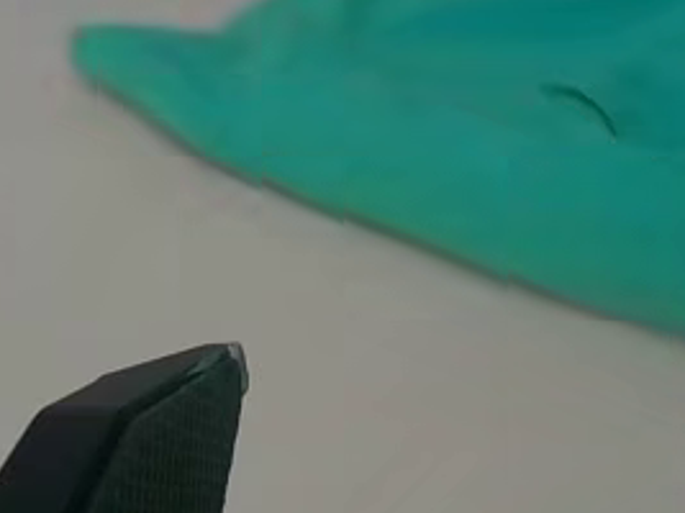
Prompt: What is the true 3D distance from the leg hem seen at (460, 214) to point (270, 14)?
Response: 14.4 centimeters

Prompt: Roughly how much farther back than point (398, 203) is point (470, 70)?
Response: 4.7 centimeters

Prompt: Give an estimate of the distance between point (193, 75) and point (398, 203).
Response: 9.3 centimeters

Prompt: distance camera the leg hem seen at (460, 214)
Response: 25.7 centimeters

